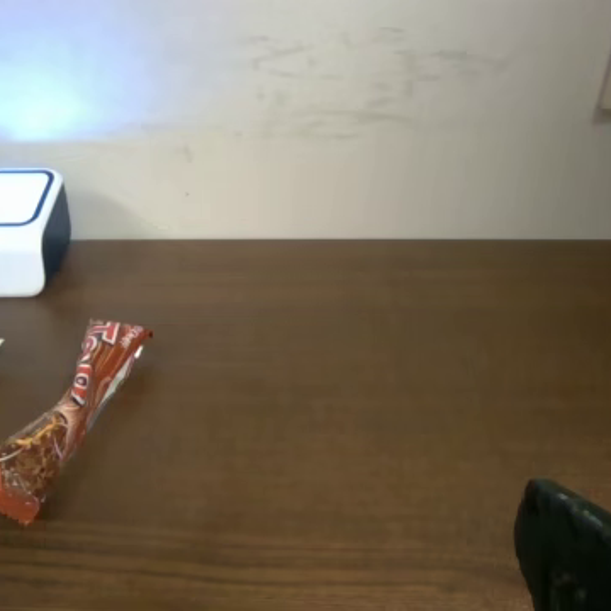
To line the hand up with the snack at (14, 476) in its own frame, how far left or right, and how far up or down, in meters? It's 0.129m to the left and 0.143m down in the gripper's frame.
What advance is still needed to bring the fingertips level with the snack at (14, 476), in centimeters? 16.5cm along the approach axis.
